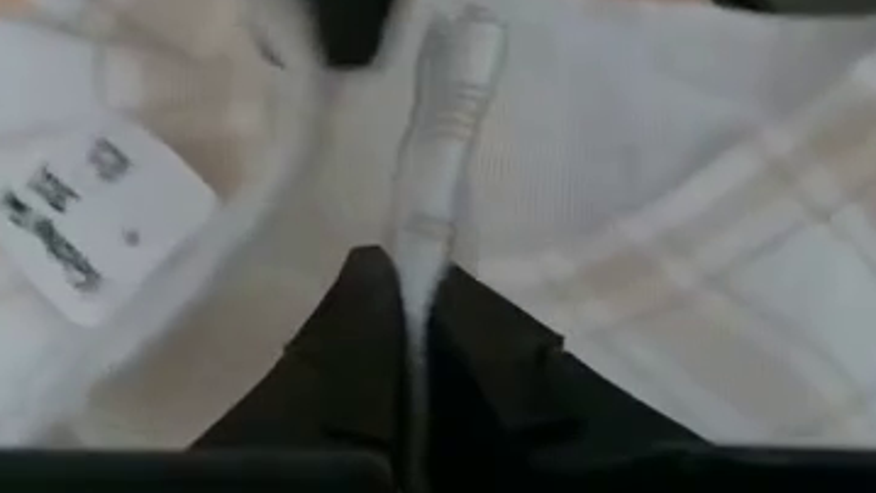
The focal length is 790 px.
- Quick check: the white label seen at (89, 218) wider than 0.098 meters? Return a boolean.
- false
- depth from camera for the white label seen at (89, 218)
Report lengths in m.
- 0.16 meters
